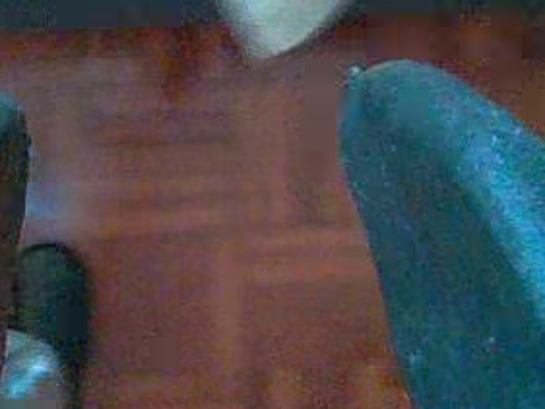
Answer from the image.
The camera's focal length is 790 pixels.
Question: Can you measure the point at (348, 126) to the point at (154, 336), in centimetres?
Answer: 59 centimetres

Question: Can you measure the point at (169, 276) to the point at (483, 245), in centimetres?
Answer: 60 centimetres

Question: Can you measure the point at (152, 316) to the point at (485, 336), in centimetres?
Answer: 61 centimetres

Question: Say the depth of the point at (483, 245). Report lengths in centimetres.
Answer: 7 centimetres

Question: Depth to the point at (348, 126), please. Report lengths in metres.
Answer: 0.10 metres

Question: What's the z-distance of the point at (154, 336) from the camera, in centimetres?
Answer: 66 centimetres

